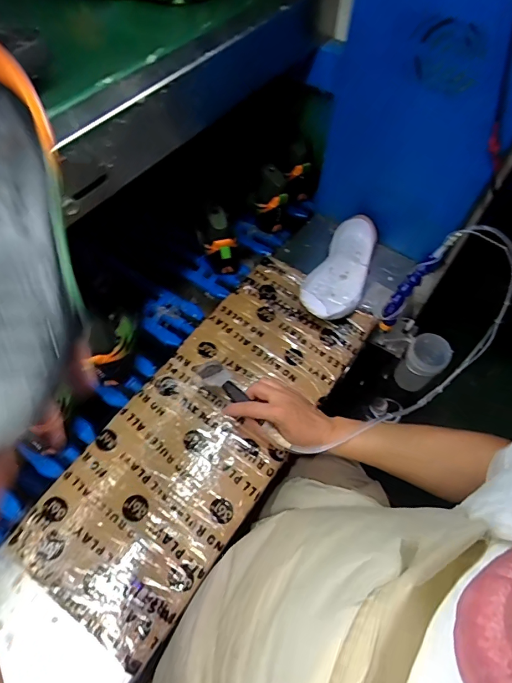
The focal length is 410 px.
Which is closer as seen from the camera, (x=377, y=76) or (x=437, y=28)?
(x=437, y=28)

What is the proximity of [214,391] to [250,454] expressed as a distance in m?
0.11

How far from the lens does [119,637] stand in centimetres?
48.2

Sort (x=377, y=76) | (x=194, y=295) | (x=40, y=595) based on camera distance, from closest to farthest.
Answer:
(x=40, y=595), (x=377, y=76), (x=194, y=295)

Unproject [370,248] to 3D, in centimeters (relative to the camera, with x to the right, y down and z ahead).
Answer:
(22.5, -18.3, 81.5)

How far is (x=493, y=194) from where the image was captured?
2.245 feet

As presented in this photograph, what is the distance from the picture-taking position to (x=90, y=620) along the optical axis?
489 millimetres

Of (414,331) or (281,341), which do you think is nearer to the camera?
(281,341)

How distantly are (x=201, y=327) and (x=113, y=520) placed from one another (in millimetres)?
319

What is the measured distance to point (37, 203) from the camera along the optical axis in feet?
0.94

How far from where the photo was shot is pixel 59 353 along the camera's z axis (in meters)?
0.27

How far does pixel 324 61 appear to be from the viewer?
2.159 feet

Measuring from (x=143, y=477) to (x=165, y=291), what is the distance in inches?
14.34

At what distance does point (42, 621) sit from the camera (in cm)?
49.7

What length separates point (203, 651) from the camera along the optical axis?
444mm

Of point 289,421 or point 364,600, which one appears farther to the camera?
point 289,421

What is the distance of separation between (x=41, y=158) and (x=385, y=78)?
0.56 metres

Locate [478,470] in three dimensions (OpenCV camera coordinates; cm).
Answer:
(25.2, 14.6, 47.0)

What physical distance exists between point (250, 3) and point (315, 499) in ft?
2.11

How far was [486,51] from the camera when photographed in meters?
0.52

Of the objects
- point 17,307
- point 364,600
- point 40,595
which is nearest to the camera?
point 364,600

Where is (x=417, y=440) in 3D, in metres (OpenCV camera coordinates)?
(0.203, 0.125, 0.522)

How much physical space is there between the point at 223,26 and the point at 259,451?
21.43 inches
